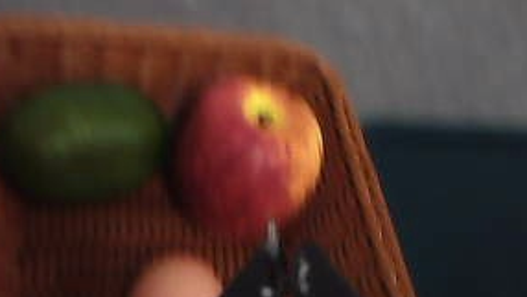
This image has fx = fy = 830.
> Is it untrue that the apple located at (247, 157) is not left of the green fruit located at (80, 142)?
no
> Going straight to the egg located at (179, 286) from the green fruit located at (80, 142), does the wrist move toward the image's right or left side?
right
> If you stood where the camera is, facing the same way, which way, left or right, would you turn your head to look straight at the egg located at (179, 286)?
left
